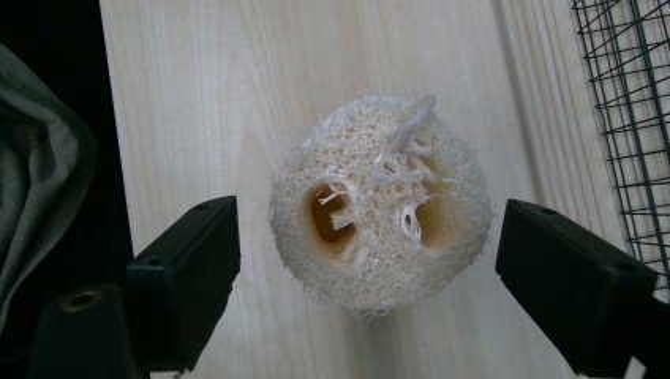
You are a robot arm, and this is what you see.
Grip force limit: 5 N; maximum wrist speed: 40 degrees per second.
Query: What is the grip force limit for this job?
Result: 5 N
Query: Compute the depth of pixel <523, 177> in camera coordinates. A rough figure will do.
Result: approx. 17 cm
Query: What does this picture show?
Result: It shows a pale loofah sponge on a light wooden surface, between the two black jaws of a gripper.
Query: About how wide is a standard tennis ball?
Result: A standard tennis ball is about 6.7 centimetres across.
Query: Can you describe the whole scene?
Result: A pale, fibrous loofah with hollow openings in its end sits on a light wood-grain surface, with a black gripper jaw on either side of it. Grey cloth lies against a dark area on the left, and a black wire mesh is on the right.
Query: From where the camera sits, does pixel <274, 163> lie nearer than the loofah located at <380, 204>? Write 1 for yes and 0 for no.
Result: 0
